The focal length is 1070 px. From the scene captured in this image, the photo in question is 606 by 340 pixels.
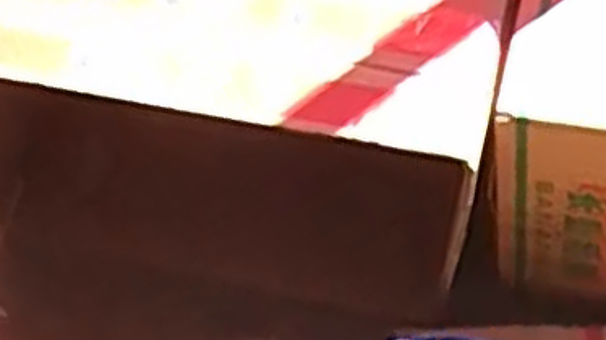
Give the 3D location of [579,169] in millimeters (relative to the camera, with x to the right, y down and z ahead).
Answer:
(193, -1, 764)

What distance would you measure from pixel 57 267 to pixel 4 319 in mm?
66

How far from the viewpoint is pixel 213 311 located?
92.9cm

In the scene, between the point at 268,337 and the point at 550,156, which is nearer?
the point at 550,156

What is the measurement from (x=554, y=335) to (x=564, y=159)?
170 millimetres

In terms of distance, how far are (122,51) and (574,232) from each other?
36.4 cm

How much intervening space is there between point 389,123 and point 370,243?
0.697ft

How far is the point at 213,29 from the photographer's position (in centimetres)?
77.2

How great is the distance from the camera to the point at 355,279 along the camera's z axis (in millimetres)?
919

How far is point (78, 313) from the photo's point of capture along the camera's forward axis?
0.936 metres

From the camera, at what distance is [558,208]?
2.636 feet

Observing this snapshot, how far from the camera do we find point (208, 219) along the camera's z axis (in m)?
0.924

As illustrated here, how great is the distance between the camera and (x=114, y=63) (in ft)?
2.502

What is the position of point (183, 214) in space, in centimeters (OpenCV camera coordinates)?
(-10.3, 3.9, 92.6)

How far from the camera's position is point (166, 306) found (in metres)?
0.933

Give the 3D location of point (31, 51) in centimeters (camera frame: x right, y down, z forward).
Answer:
(-19.5, -8.5, 76.0)

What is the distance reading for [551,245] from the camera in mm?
840

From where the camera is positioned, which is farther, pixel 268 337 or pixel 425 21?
pixel 268 337

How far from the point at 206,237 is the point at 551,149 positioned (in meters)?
0.316

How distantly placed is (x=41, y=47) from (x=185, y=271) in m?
0.259
